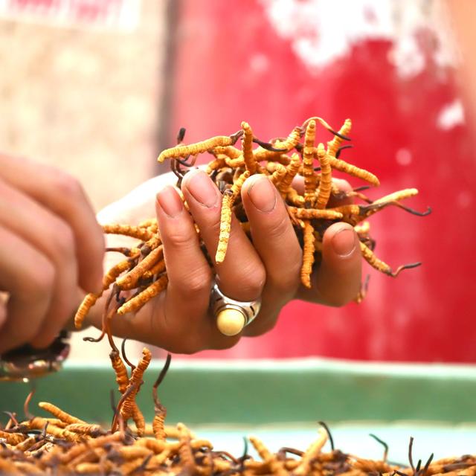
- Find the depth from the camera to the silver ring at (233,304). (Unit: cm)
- 43 cm
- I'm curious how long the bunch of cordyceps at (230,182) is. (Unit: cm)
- 14 cm
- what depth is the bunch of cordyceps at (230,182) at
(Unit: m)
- 0.44 m
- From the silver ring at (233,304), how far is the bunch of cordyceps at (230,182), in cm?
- 5 cm
